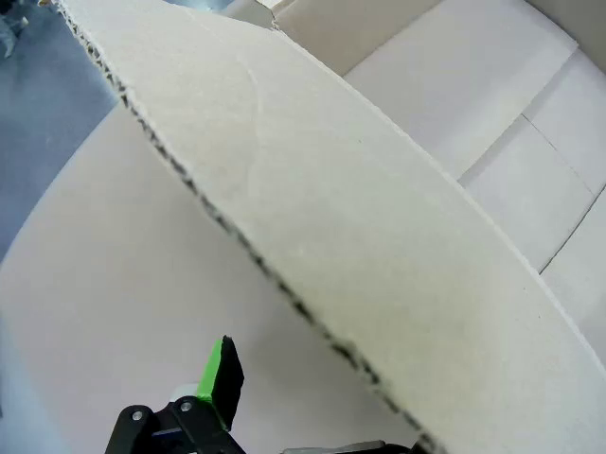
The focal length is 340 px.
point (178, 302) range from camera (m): 0.270
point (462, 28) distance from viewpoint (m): 0.247
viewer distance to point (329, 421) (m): 0.233
